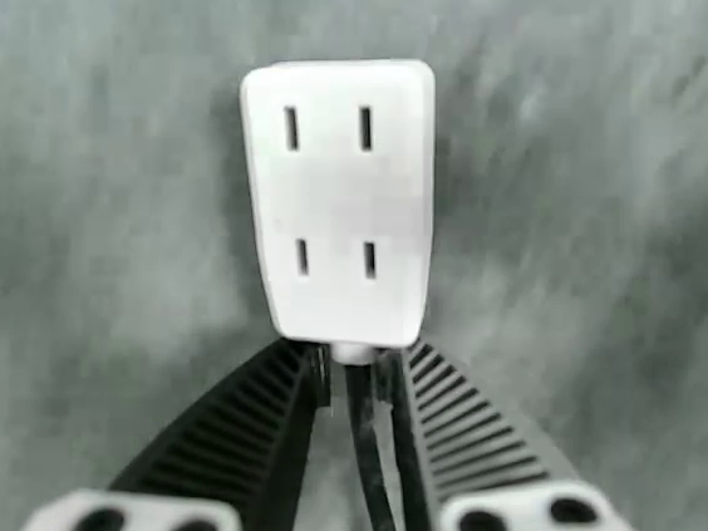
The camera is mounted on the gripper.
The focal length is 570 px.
Can you see whether pixel 162,482 or pixel 624,197 is farther from the camera? Format: JSON

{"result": "pixel 624,197"}

Looking at this photo, what's the depth of the white outlet block at 338,200, in centimetres? Format: JSON

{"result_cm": 10}

Pixel 303,52 vs pixel 39,323, which is nearer the lens? Format: JSON

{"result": "pixel 303,52"}

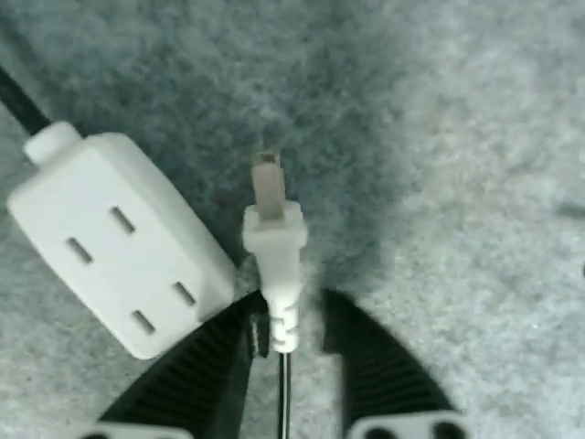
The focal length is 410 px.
Can you see whether the white outlet socket block at 120,241 or pixel 431,283 is farther from the camera? Format: JSON

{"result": "pixel 431,283"}

Looking at this photo, what's the depth of the white two-prong plug at 275,241, in centimetres? Format: JSON

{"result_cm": 9}

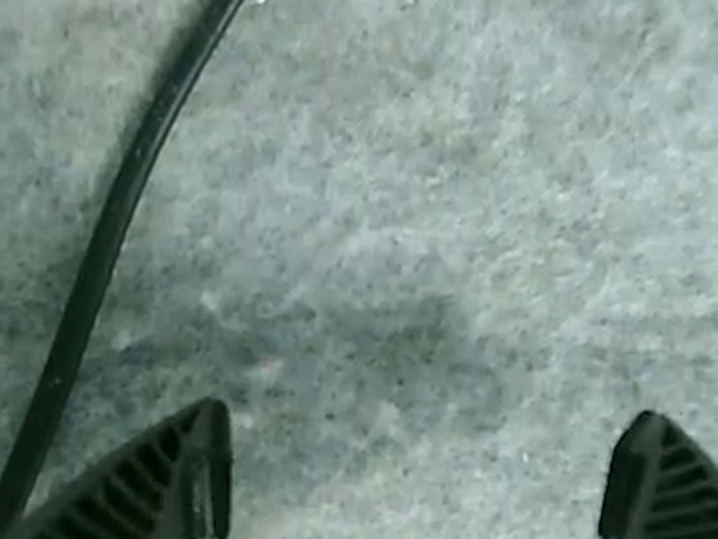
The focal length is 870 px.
Can you see whether pixel 114,468 or pixel 77,93 is farther from the camera? Format: JSON

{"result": "pixel 77,93"}

Looking at this photo, what's the depth of pixel 445,287, in centimetres? Format: JSON

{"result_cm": 15}

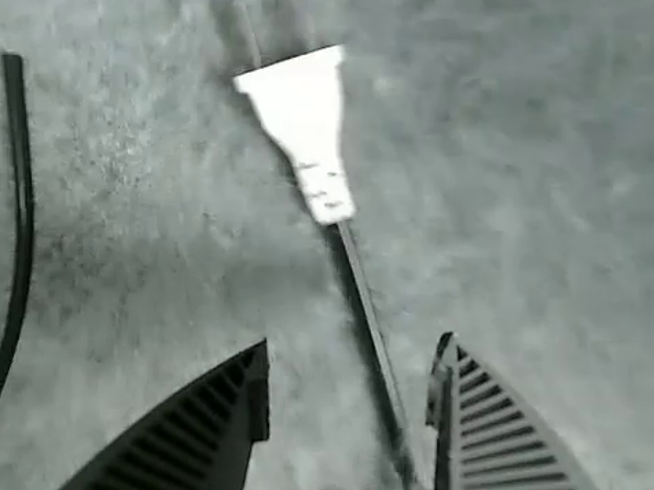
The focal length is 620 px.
Looking at this photo, what's the depth of pixel 37,173, in centimetres? Format: JSON

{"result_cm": 16}

